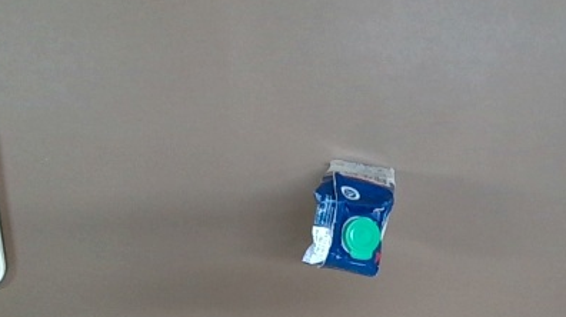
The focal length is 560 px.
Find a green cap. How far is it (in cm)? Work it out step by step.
Location: (362, 236)
Edges: (361, 217), (361, 259)
Apparent size = 259 - 217 = 42 px
Actual size ≈ 3.4 cm
Distance from the camera = focal length * actual size / apparent size = 560 * 3.4 / 42 = 45.3 cm
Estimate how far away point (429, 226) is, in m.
0.662
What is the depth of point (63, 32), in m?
0.638
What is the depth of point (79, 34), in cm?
63.8
